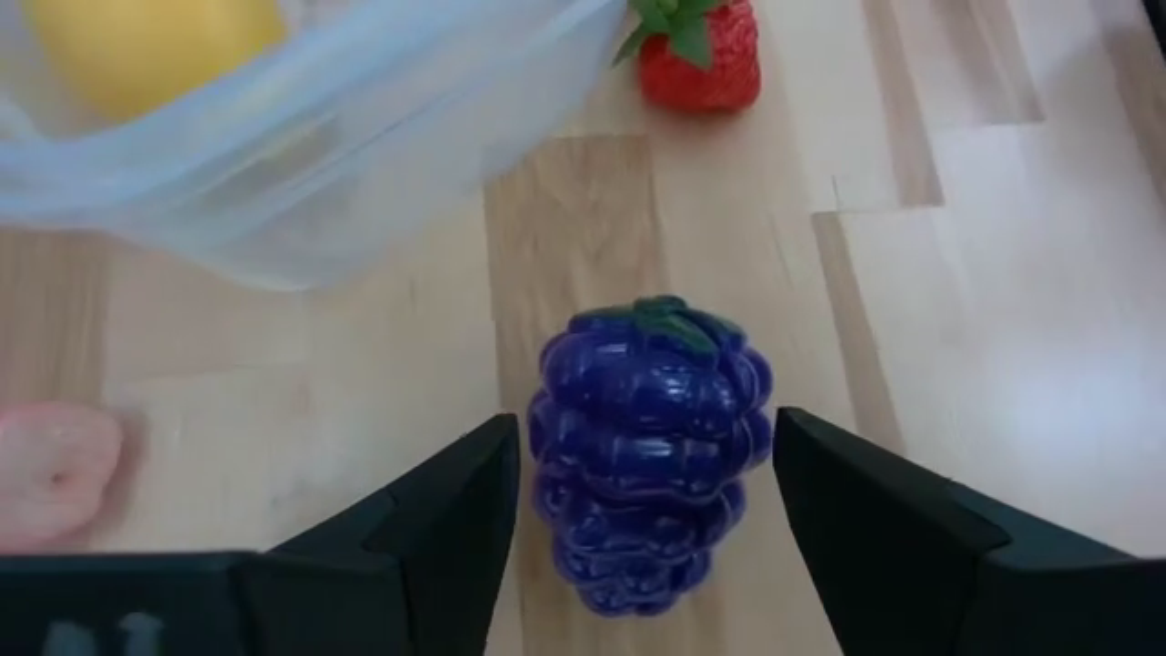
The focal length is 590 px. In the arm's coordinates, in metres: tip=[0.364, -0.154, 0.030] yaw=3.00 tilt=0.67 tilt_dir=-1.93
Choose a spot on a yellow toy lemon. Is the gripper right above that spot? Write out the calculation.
Yellow toy lemon: at (139, 51)
Where the gripper would land: (643, 437)
Gap right in the picture: about -0.098 m
Gap up in the picture: about 0.071 m
Picture right, in the arm's axes = (cos(yaw), sin(yaw)) = (cos(3.00), sin(3.00)) = (-0.990, 0.141)
Picture up, in the arm's axes = (-sin(yaw), cos(yaw)) = (-0.141, -0.990)
Move = gap right * picture right + gap up * picture up = -0.098 * (-0.990, 0.141) + 0.071 * (-0.141, -0.990) = (0.087, -0.084) m
Goal = tip + move = (0.364, -0.154) + (0.087, -0.084) = (0.451, -0.238) m
Distance to move = sqrt(0.087^2 + (-0.084)^2) = 0.121 m
Lined up (within 0.02 m)? 0.121 >= 0.02, so no
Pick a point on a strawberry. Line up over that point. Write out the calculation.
Strawberry: at (695, 37)
Where the gripper would land: (643, 437)
Gap right in the picture: about 0.016 m
Gap up in the picture: about 0.097 m
Picture right, in the arm's axes = (cos(yaw), sin(yaw)) = (cos(3.00), sin(3.00)) = (-0.990, 0.141)
Picture up, in the arm's axes = (-sin(yaw), cos(yaw)) = (-0.141, -0.990)
Move = gap right * picture right + gap up * picture up = 0.016 * (-0.990, 0.141) + 0.097 * (-0.141, -0.990) = (-0.030, -0.094) m
Goal = tip + move = (0.364, -0.154) + (-0.030, -0.094) = (0.334, -0.248) m
Distance to move = sqrt((-0.030)^2 + (-0.094)^2) = 0.099 m
Lined up before moving (within 0.02 m)? 0.099 >= 0.02, so no
